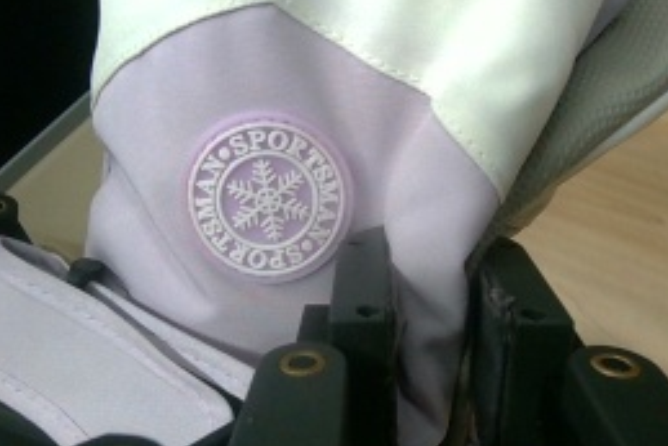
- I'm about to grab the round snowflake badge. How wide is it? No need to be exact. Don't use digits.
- Twenty-five millimetres
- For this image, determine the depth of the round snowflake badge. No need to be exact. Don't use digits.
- Eighty-nine millimetres
